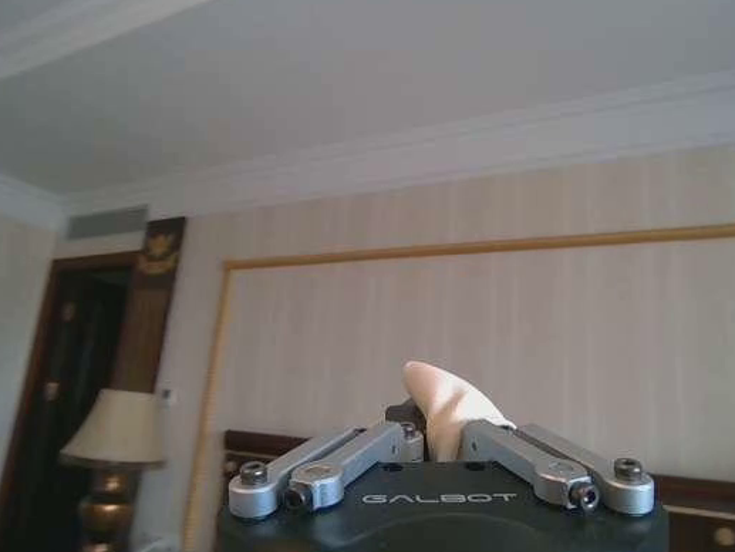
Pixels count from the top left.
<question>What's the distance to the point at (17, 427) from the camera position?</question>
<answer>337 centimetres</answer>
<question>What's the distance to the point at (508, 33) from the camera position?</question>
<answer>180 centimetres</answer>
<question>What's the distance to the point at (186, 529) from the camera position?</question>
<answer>249 centimetres</answer>
